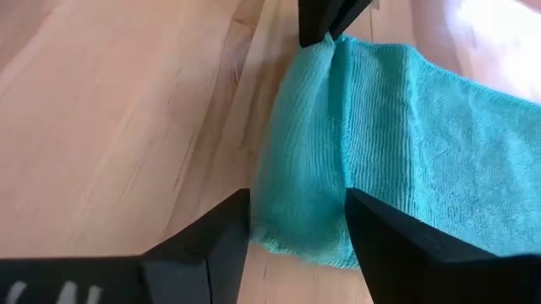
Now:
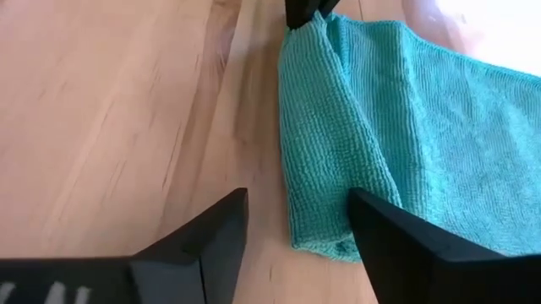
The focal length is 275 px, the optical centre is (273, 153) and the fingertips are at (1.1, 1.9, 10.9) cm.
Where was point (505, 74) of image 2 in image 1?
[509, 102]
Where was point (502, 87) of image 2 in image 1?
[506, 114]
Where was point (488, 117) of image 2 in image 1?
[487, 143]
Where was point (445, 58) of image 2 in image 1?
[451, 82]
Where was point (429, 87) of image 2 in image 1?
[431, 110]
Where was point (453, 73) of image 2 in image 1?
[457, 97]
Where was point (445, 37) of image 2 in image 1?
[454, 61]
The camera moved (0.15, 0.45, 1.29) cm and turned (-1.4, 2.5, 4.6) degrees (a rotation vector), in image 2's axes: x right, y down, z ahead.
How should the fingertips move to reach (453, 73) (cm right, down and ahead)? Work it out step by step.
Match in image 1: (457, 97)
Lens distortion: too large to triangulate
Depth ≈ 19.1 cm
Right of the camera ≈ 12.7 cm
Down from the camera ≈ -5.6 cm
From the fingertips = (right, down, depth) - fingertips = (12.7, -5.6, 19.1) - (1.1, 1.9, 10.9) = (11.6, -7.5, 8.2) cm
Between the fingers? no
